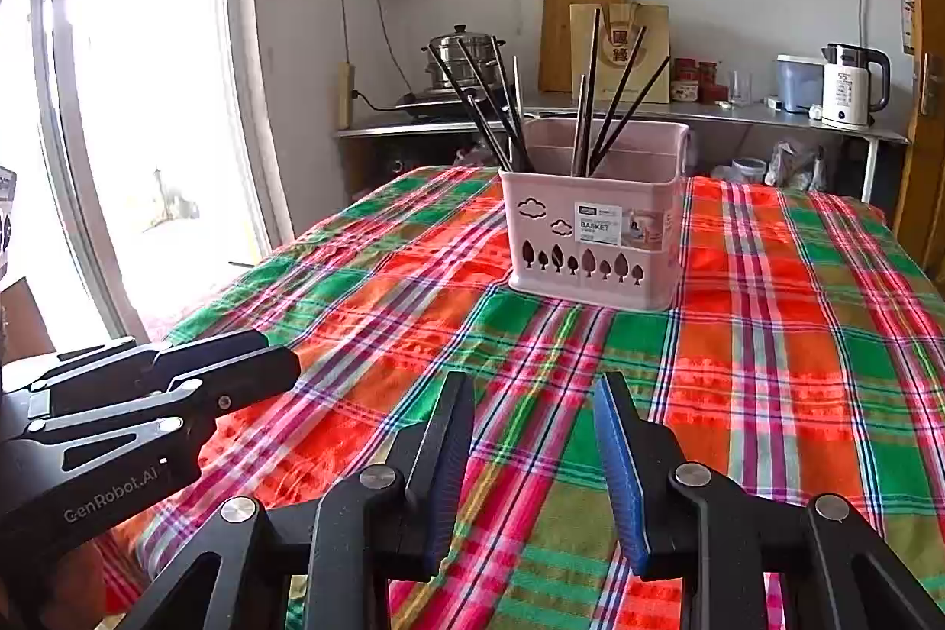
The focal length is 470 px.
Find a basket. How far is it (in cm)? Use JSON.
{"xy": [603, 237], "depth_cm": 36.8}
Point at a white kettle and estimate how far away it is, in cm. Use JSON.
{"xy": [845, 85], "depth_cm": 98.8}
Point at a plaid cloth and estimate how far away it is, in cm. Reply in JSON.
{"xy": [811, 364], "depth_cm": 29.1}
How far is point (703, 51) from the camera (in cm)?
146.5
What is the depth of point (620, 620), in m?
0.160
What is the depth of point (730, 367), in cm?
30.2
